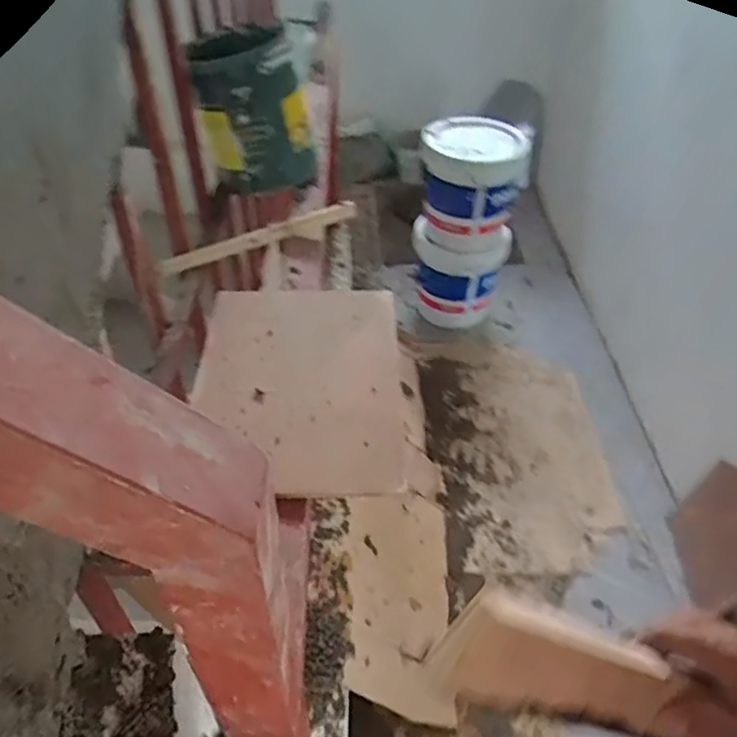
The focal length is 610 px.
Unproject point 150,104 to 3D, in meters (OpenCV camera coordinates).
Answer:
(-0.254, -0.306, 0.711)

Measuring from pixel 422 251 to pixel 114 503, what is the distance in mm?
1761

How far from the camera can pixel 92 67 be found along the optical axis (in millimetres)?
501

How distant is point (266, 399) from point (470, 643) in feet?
1.231

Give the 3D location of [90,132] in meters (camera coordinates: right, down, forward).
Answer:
(-0.238, -0.203, 0.524)

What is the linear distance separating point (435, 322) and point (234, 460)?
6.243 ft

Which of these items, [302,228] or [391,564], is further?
[391,564]

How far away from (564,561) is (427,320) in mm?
937

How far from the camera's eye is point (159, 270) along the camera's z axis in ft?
2.720

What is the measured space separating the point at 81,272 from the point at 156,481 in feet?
1.099

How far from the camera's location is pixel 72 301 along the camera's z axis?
484mm

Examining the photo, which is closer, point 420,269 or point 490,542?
point 490,542

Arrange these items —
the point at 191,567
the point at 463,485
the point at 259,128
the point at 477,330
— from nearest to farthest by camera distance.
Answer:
1. the point at 191,567
2. the point at 259,128
3. the point at 463,485
4. the point at 477,330

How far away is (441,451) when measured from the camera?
5.834 feet

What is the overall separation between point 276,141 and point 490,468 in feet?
3.829

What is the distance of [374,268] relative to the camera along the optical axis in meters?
2.419

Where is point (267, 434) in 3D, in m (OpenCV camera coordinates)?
(-0.096, 0.063, 0.584)

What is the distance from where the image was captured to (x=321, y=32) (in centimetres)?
138.2

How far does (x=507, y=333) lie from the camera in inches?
86.22

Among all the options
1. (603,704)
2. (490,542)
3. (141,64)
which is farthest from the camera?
(490,542)

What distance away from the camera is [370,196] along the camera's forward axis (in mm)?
2699

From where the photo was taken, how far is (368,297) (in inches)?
28.57
